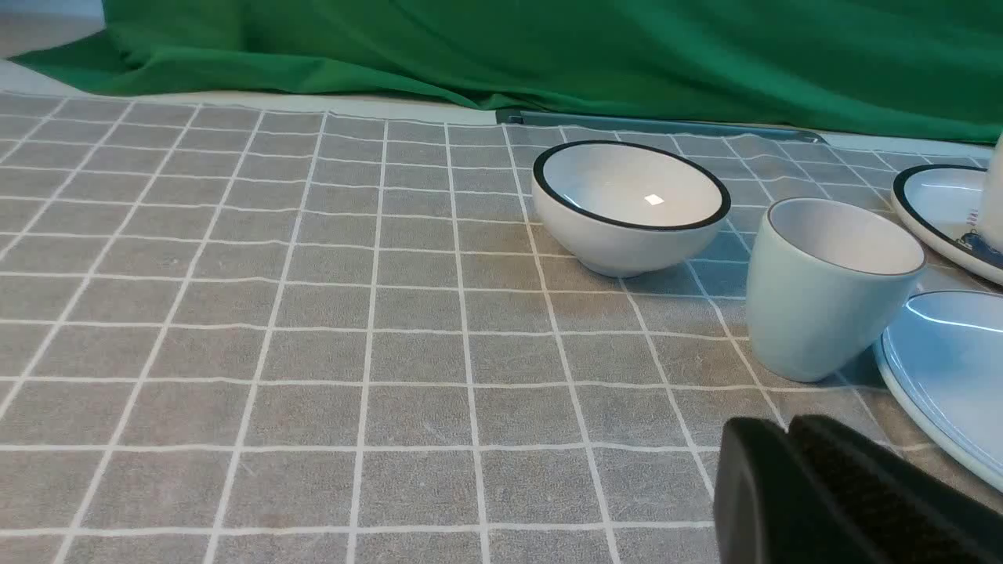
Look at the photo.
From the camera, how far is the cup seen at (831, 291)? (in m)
0.317 m or so.
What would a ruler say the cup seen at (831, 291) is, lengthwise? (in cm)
Around 9.3 cm, longest side.
